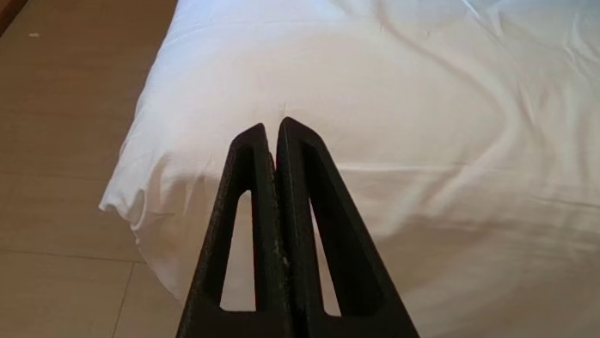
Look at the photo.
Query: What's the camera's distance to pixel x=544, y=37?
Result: 50.6 cm
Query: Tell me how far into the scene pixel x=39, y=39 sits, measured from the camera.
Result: 143.7 cm
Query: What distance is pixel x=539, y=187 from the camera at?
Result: 42.0 cm
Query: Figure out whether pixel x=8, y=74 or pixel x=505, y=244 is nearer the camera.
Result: pixel x=505, y=244
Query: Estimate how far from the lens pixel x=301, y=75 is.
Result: 45.7 cm
